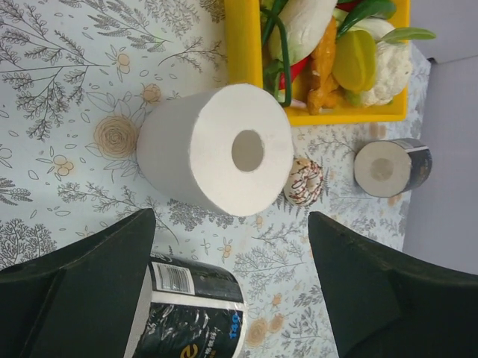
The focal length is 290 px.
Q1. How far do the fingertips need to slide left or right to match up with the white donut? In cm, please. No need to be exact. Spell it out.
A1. Right: ten centimetres.

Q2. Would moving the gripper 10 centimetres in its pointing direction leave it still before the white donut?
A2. Yes.

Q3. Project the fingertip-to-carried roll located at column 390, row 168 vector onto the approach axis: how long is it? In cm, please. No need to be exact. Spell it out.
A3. Twenty-five centimetres.

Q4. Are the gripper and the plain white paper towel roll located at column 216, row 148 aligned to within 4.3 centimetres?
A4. Yes.

